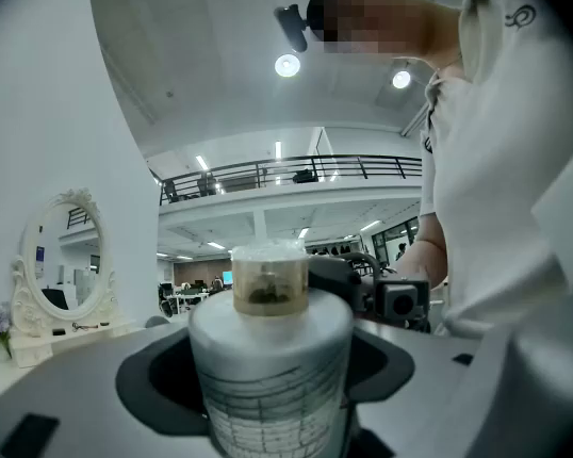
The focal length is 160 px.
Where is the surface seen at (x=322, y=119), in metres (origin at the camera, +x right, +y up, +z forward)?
(1.155, 3.345, 4.439)

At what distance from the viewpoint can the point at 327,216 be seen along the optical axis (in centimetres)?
436.2

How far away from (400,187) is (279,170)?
3178 mm

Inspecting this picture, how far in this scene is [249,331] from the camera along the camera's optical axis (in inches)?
2.58

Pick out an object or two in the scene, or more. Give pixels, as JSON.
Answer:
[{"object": "clear cap", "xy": [269, 280]}]

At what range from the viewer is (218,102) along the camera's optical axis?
3466 mm

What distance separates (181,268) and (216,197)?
16.772 ft

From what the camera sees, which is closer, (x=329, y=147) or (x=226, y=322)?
(x=226, y=322)

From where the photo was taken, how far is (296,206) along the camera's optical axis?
351.9 cm

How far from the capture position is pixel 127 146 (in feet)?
2.741

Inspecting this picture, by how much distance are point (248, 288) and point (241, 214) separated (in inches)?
138.65

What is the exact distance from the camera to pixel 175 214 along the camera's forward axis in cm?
329.4

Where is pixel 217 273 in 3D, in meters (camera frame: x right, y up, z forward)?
(-2.987, -1.941, 6.441)

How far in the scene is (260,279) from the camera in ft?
0.252

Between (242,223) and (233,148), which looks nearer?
(242,223)

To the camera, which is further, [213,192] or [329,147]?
[329,147]

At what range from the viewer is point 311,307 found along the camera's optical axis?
8.6 centimetres

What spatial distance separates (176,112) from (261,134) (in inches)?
103.34
